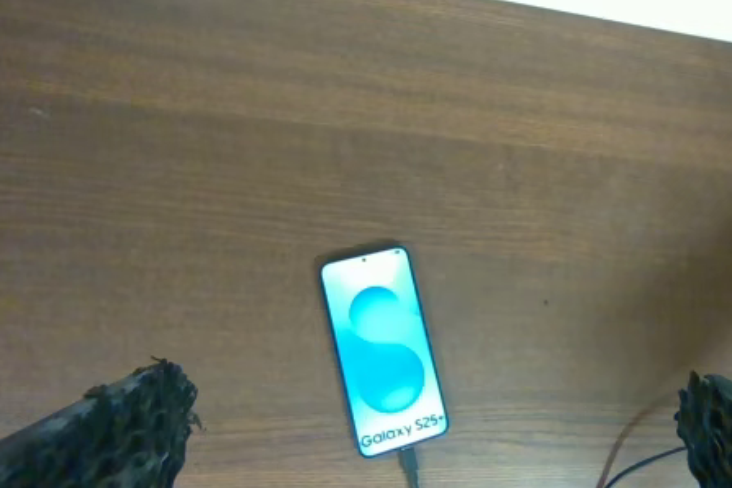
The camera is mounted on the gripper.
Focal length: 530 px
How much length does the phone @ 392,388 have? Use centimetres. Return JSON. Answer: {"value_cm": 15.9}
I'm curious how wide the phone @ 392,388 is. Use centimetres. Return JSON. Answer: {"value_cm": 7.4}
